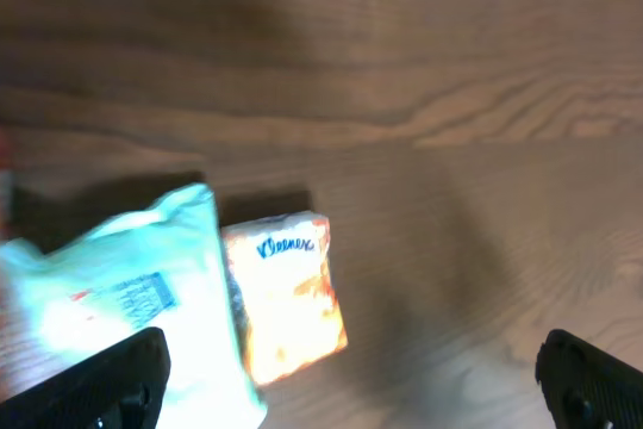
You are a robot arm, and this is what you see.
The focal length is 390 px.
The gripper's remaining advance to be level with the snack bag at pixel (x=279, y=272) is 7.6 centimetres.
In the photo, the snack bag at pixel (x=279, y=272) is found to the left of the gripper.
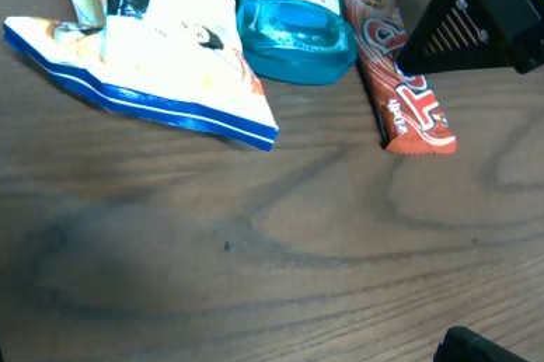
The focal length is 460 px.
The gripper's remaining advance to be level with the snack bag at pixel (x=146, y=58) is 15.1 centimetres.
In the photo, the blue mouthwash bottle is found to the right of the gripper.
